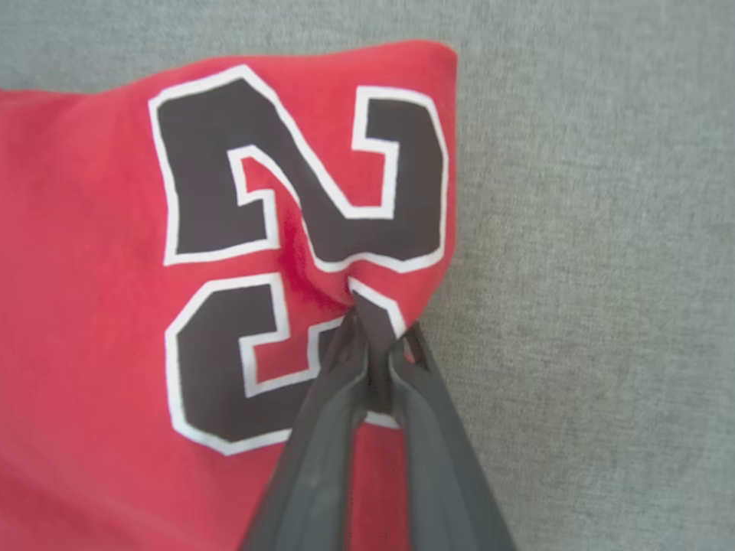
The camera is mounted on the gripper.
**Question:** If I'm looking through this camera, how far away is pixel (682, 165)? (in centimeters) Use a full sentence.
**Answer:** From the viewpoint of this photo, pixel (682, 165) is 11.5 cm away.

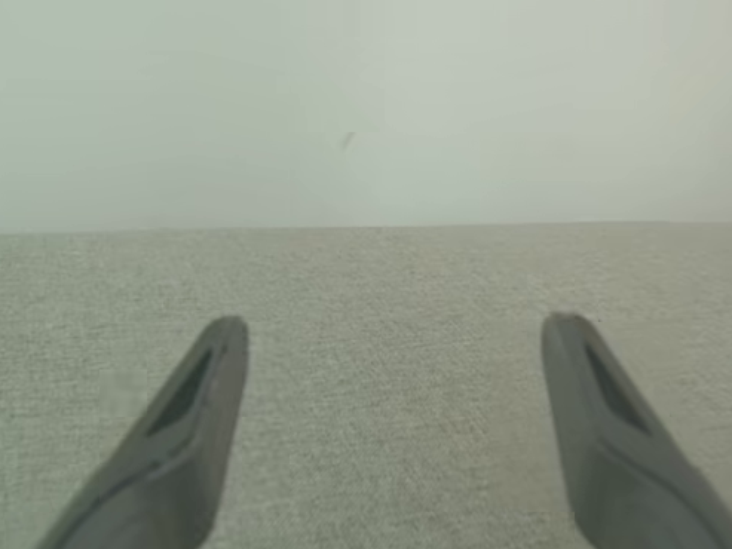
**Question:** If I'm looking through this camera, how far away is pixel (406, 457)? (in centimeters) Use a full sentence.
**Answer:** From the viewpoint of this photo, pixel (406, 457) is 18.3 cm away.

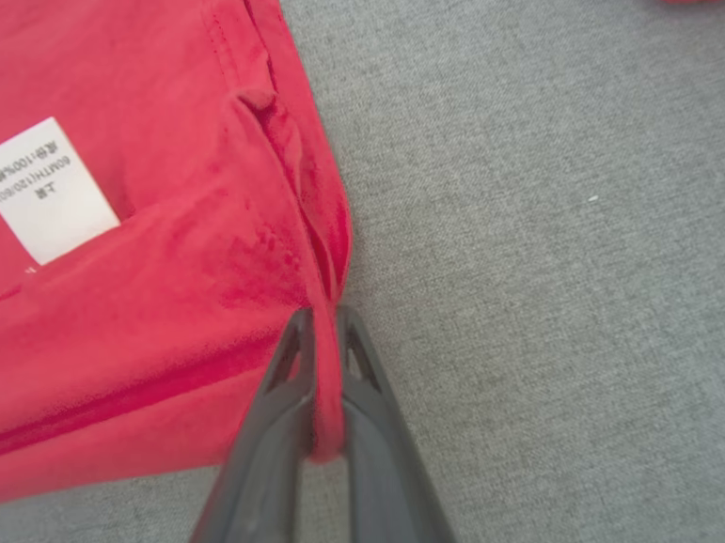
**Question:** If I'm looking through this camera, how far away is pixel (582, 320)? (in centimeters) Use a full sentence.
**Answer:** From the viewpoint of this photo, pixel (582, 320) is 12.5 cm away.

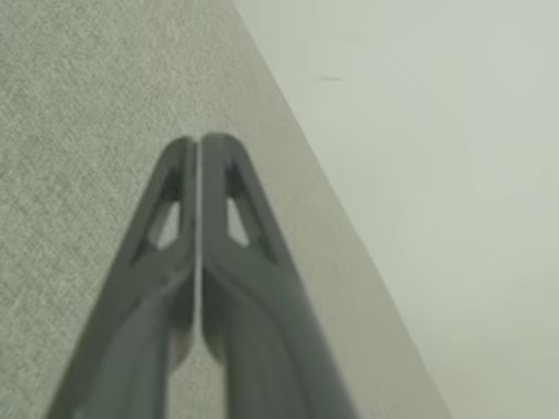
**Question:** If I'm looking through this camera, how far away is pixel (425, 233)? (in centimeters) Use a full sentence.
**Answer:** From the viewpoint of this photo, pixel (425, 233) is 77.0 cm away.

